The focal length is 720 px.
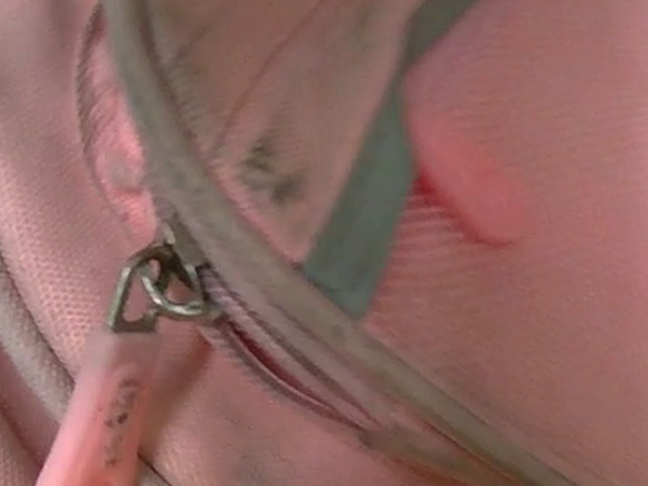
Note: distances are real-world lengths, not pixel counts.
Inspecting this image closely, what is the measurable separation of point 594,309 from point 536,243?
0.052ft

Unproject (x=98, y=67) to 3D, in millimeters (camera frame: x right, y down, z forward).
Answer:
(-31, -24, 104)

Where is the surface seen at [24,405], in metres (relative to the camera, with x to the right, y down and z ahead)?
(-0.041, 0.022, 0.103)

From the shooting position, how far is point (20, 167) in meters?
0.10

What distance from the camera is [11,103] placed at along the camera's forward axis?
0.329 ft

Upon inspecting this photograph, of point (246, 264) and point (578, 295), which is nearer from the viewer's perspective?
point (246, 264)

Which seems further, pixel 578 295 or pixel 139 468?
pixel 578 295

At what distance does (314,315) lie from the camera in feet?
0.28

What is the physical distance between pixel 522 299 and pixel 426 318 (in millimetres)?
19

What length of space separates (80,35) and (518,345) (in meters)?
0.08

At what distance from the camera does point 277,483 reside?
0.316ft

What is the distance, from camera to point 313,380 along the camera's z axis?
0.304ft

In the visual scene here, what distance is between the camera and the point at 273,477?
0.10 m

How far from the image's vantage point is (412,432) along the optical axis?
0.09 metres

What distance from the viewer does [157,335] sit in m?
0.09

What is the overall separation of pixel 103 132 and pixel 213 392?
3.8cm

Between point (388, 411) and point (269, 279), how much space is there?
0.02 m

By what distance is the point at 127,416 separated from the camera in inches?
3.59

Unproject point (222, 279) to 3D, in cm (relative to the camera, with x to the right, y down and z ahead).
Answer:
(-1.2, 0.4, 9.0)
